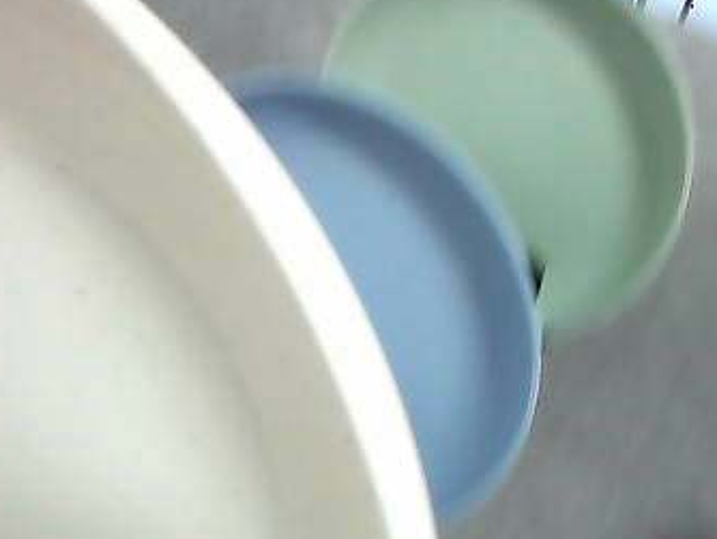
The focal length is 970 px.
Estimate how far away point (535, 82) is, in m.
0.480
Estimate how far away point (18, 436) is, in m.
0.165
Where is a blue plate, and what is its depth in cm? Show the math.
Position in the image: (432, 256)
Edge pixels: (338, 86), (515, 452)
Apparent size = sqrt((515 - 338)**2 + (452 - 86)**2) = 407 px
Physical size ~ 15.3 cm
Distance = focal length * physical size / apparent size = 970 * 15.3 / 407 = 36.5 cm
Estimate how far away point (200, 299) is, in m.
0.141
